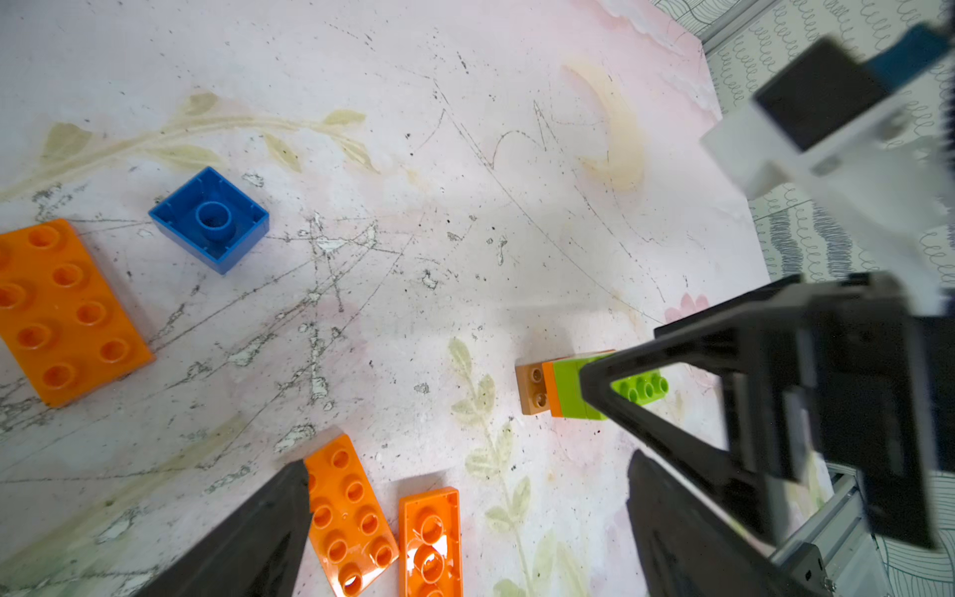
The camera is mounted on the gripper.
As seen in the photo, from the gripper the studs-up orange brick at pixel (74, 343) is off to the left.
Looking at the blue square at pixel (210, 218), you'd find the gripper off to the right in this shot.
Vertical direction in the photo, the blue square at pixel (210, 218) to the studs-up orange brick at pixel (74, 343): down.
